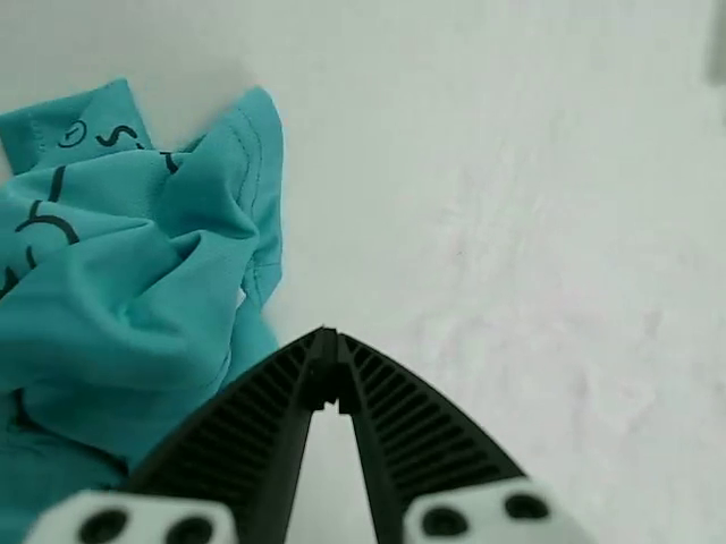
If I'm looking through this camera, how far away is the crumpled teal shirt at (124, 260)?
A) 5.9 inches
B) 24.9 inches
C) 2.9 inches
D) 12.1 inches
A
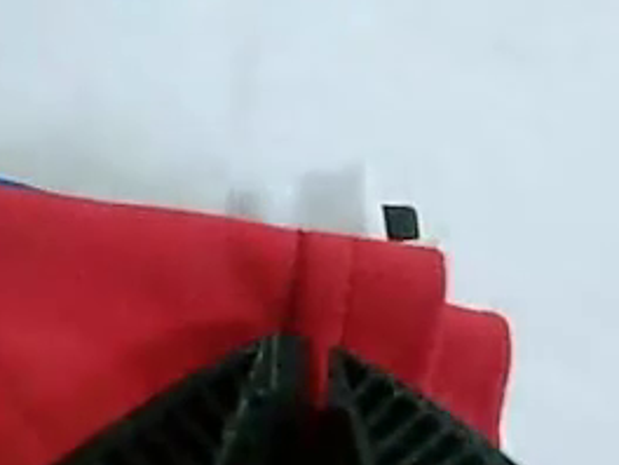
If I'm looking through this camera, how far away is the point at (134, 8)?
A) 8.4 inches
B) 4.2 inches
A
